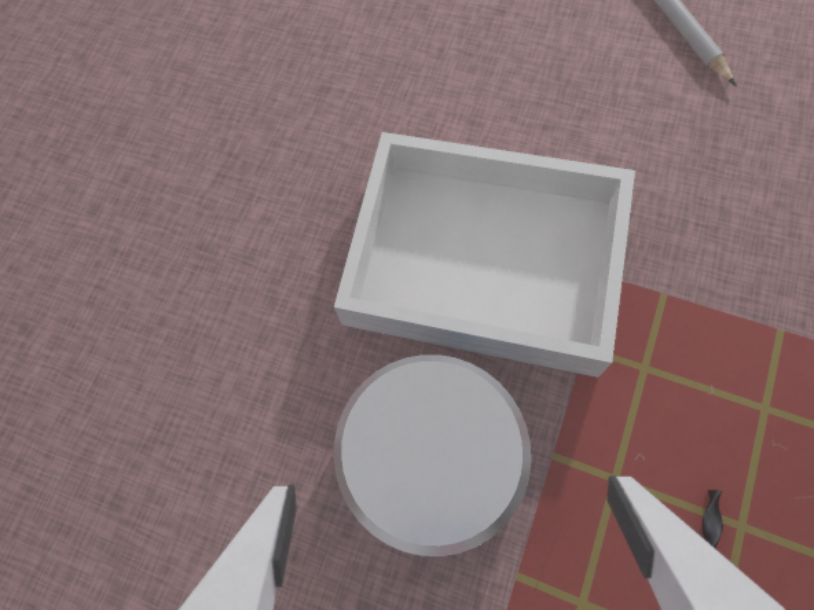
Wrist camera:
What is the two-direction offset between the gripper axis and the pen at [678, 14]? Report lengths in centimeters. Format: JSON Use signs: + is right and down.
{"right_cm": 15.6, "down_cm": -9.8}
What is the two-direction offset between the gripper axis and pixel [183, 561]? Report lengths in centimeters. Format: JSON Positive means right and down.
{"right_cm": -10.6, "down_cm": 14.4}
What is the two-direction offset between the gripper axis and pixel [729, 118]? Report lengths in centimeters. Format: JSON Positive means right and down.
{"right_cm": 17.7, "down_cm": -4.3}
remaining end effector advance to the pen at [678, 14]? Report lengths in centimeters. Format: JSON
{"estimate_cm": 30.7}
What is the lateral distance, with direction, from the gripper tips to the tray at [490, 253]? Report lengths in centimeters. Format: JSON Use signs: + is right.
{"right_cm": 4.2}
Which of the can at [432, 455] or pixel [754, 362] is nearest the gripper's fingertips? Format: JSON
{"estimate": "can at [432, 455]"}
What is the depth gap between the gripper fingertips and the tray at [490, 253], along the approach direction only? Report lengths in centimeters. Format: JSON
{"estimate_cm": 22.3}
